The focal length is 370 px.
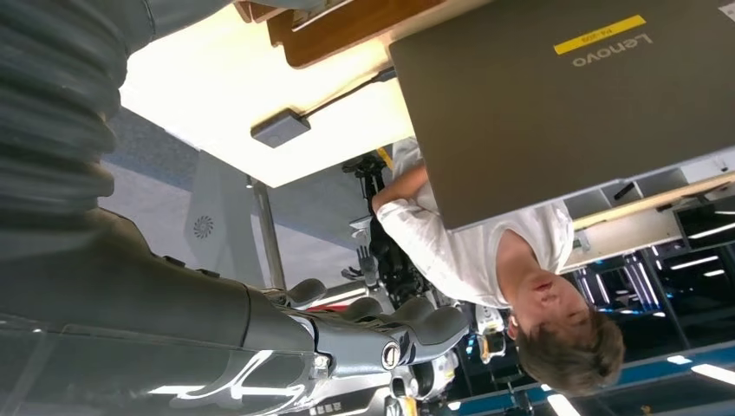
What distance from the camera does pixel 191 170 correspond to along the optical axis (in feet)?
6.92

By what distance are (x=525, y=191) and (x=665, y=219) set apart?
2.95 metres

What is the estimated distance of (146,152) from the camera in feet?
6.16

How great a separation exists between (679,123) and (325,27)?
26.2 cm

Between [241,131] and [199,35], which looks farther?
[241,131]

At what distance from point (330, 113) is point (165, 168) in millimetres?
1856

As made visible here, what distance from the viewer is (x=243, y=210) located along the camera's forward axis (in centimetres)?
159.9

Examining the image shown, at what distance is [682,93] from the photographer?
28.0cm

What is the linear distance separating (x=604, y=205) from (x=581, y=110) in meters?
2.48

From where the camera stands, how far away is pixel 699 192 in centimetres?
231.9

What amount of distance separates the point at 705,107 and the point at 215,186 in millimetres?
1540

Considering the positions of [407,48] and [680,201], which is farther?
[680,201]

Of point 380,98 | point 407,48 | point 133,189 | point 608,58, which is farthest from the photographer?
point 133,189

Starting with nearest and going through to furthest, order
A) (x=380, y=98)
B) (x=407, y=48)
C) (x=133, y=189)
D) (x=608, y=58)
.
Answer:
(x=608, y=58) < (x=407, y=48) < (x=380, y=98) < (x=133, y=189)

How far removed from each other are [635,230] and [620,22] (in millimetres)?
2776

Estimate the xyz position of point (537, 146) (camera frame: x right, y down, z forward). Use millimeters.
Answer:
(139, -54, 301)

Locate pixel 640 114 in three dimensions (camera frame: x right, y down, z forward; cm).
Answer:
(21.0, -7.5, 28.3)

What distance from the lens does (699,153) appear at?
256 mm

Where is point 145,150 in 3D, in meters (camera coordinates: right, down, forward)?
(-1.105, -0.313, 1.853)

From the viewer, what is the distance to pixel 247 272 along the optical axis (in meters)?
1.46

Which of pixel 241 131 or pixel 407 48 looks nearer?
pixel 407 48

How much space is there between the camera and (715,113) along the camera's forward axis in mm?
265

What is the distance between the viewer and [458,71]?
36.6cm
